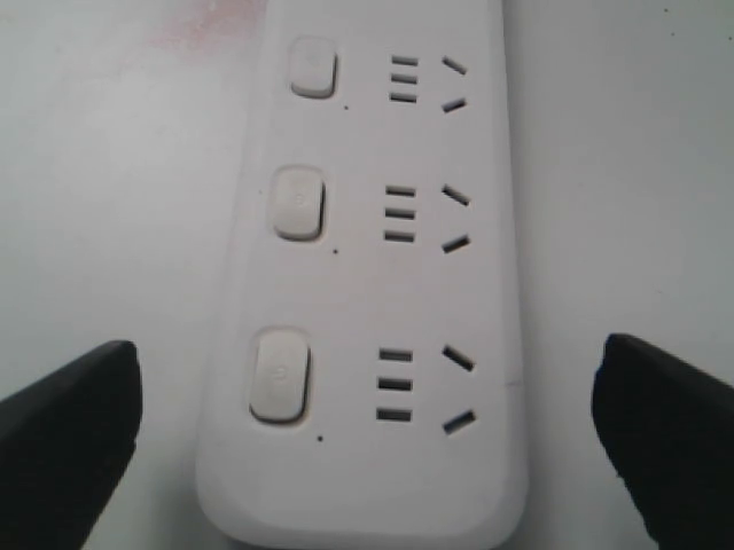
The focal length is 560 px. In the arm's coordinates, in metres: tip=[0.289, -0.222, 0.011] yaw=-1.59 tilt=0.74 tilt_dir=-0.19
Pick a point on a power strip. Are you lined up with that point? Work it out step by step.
Power strip: at (362, 426)
Where the gripper would land if lowered vertically: (372, 399)
Offset right in the image ≈ -0.002 m
Offset up in the image ≈ -0.006 m
Image right, in the arm's axes = (cos(yaw), sin(yaw)) = (cos(-1.59), sin(-1.59)) = (-0.019, -1.000)
Image up, in the arm's axes = (-sin(yaw), cos(yaw)) = (1.000, -0.019)
Move = offset right × image right + offset up × image up = -0.002 × (-0.019, -1.000) + (-0.006) × (1.000, -0.019) = (-0.006, 0.002) m
New position = tip + move = (0.289, -0.222) + (-0.006, 0.002) = (0.283, -0.220) m
Distance to move = √((-0.006)² + 0.002²) = 0.006 m
Lined up (within 0.02 m)? 0.006 < 0.02, so yes
